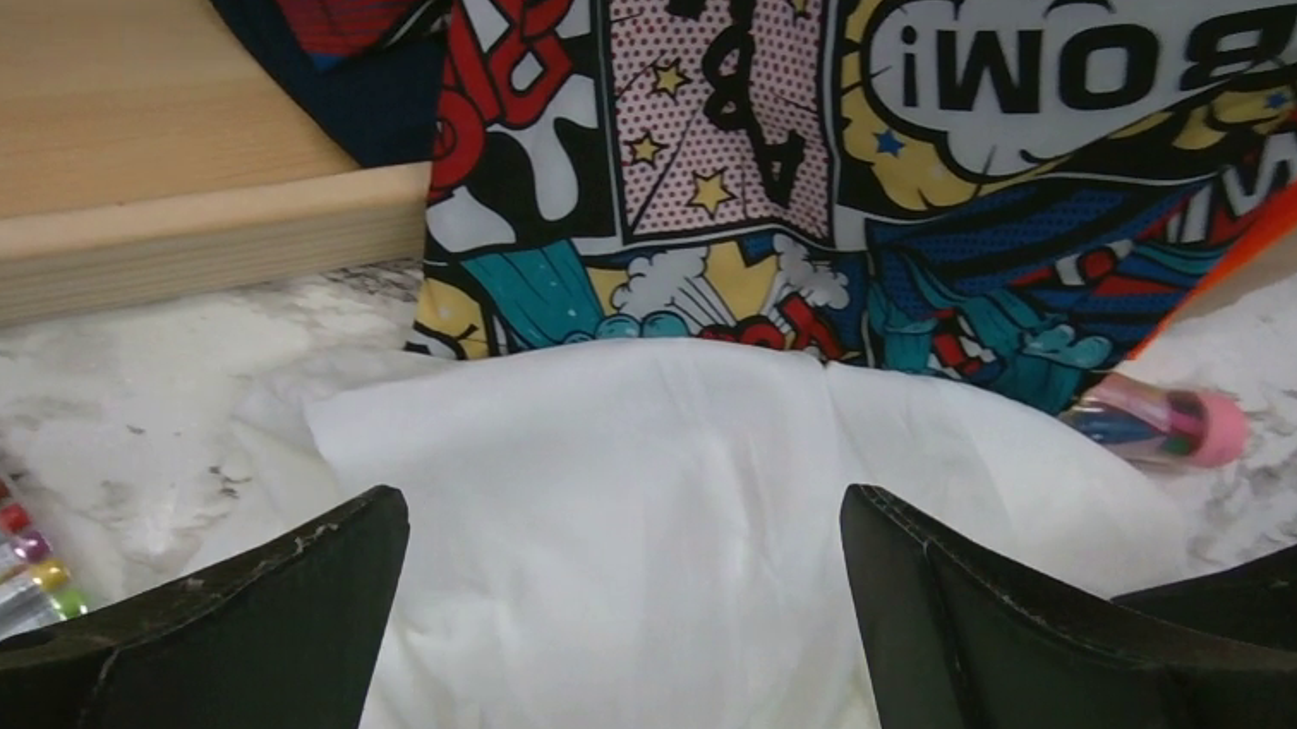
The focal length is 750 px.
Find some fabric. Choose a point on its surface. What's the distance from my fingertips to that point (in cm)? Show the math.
Where the fingertips would meet: at (628, 502), depth ≈ 14.9 cm
Fabric: at (922, 180), depth ≈ 25.2 cm
Forward = object depth − fingertip depth = 25.2 − 14.9 = 10.3 cm
Right of the fingertips ≈ 9.5 cm
Down from the fingertips ≈ -9.6 cm
Distance = √(forward² + right² + down²) = √(10.3² + 9.5² + (-9.6)²) = 17.0 cm
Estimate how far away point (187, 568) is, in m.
0.272
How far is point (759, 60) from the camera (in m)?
0.267
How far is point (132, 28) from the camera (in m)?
0.321
